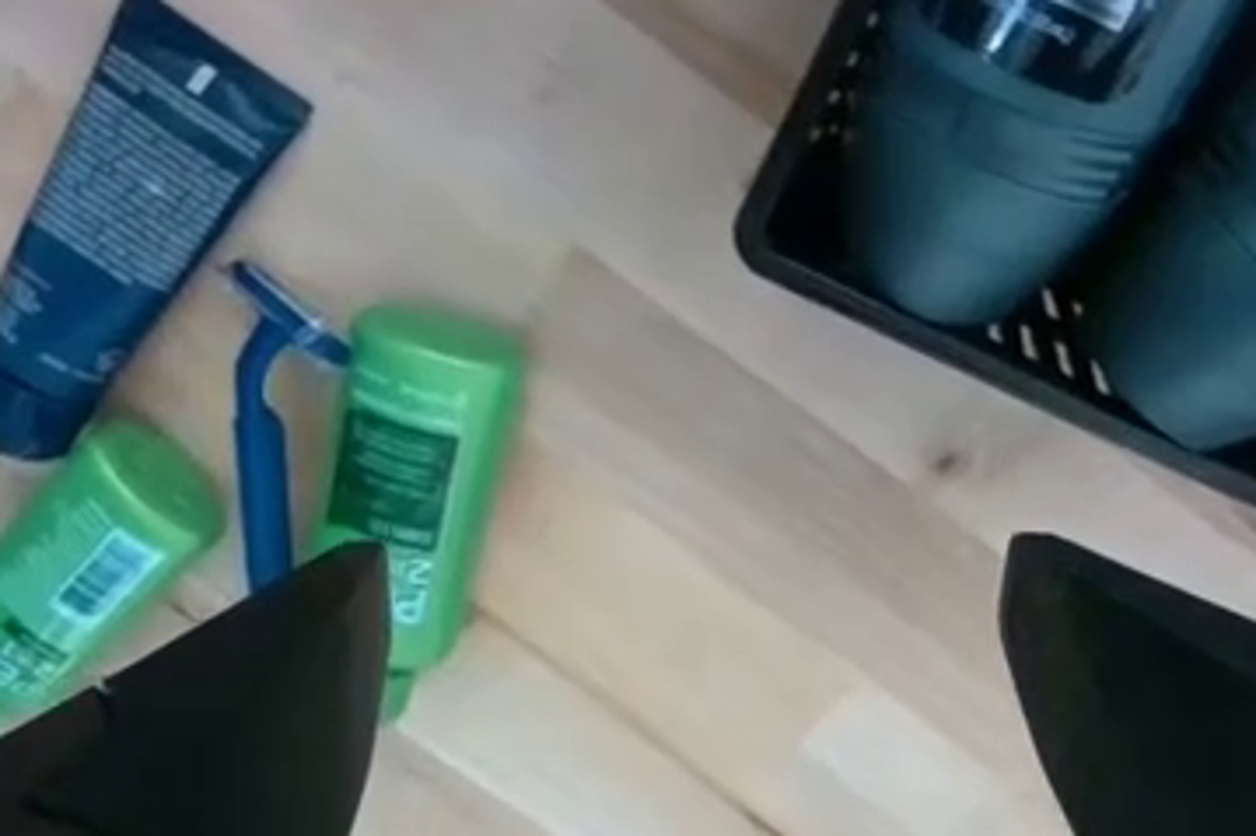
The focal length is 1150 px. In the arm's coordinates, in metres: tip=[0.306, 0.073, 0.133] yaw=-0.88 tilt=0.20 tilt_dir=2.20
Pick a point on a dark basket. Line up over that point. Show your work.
Dark basket: at (802, 225)
Going straight down, the gripper lands at: (800, 271)
Error right in the image ≈ 0.002 m
Error up in the image ≈ 0.019 m
Image right, in the arm's axes = (cos(yaw), sin(yaw)) = (cos(-0.88), sin(-0.88)) = (0.637, -0.771)
Image up, in the arm's axes = (-sin(yaw), cos(yaw)) = (0.771, 0.637)
Move = error right · image right + error up · image up = 0.002 · (0.637, -0.771) + 0.019 · (0.771, 0.637) = (0.016, 0.011) m
New position = tip + move = (0.306, 0.073) + (0.016, 0.011) = (0.322, 0.084) m
Distance to move = √(0.016² + 0.011²) = 0.019 m
Lined up before the move (within 0.02 m)? 0.019 < 0.02, so yes
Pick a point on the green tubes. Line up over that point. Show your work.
Green tubes: at (418, 466)
Going straight down, the gripper lands at: (800, 271)
Error right in the image ≈ -0.076 m
Error up in the image ≈ -0.040 m
Image right, in the arm's axes = (cos(yaw), sin(yaw)) = (cos(-0.88), sin(-0.88)) = (0.637, -0.771)
Image up, in the arm's axes = (-sin(yaw), cos(yaw)) = (0.771, 0.637)
Move = error right · image right + error up · image up = -0.076 · (0.637, -0.771) + (-0.040) · (0.771, 0.637) = (-0.079, 0.033) m
New position = tip + move = (0.306, 0.073) + (-0.079, 0.033) = (0.227, 0.106) m
Distance to move = √((-0.079)² + 0.033²) = 0.086 m
Lined up before the move (within 0.02 m)? 0.086 ≥ 0.02, so no
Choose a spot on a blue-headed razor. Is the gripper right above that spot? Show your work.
Blue-headed razor: at (267, 414)
Going straight down, the gripper lands at: (800, 271)
Error right in the image ≈ -0.111 m
Error up in the image ≈ -0.032 m
Image right, in the arm's axes = (cos(yaw), sin(yaw)) = (cos(-0.88), sin(-0.88)) = (0.637, -0.771)
Image up, in the arm's axes = (-sin(yaw), cos(yaw)) = (0.771, 0.637)
Move = error right · image right + error up · image up = -0.111 · (0.637, -0.771) + (-0.032) · (0.771, 0.637) = (-0.095, 0.065) m
New position = tip + move = (0.306, 0.073) + (-0.095, 0.065) = (0.211, 0.138) m
Distance to move = √((-0.095)² + 0.065²) = 0.115 m
Lined up (within 0.02 m)? 0.115 ≥ 0.02, so no
